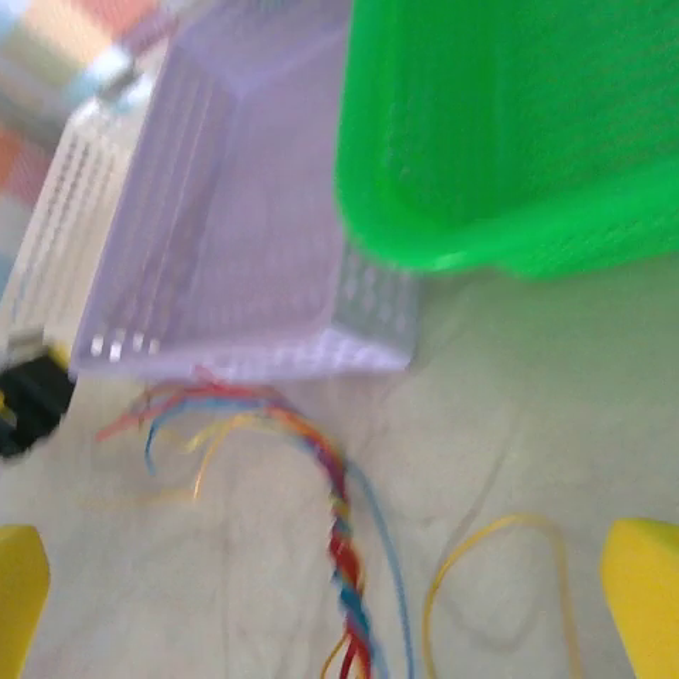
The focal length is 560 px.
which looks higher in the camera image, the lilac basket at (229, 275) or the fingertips the lilac basket at (229, 275)
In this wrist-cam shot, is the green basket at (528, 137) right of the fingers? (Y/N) Y
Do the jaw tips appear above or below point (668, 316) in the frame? below
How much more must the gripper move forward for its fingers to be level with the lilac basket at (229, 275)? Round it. approximately 36 centimetres
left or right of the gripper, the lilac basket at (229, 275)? left
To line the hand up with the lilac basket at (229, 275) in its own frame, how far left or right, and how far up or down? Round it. left: 7 centimetres, down: 8 centimetres
